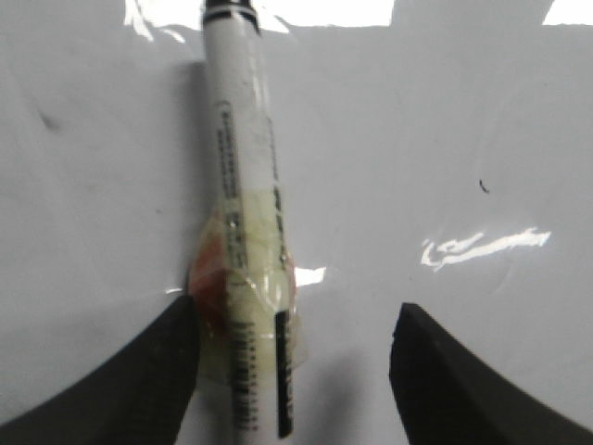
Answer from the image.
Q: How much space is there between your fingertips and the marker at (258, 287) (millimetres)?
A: Roughly 18 mm.
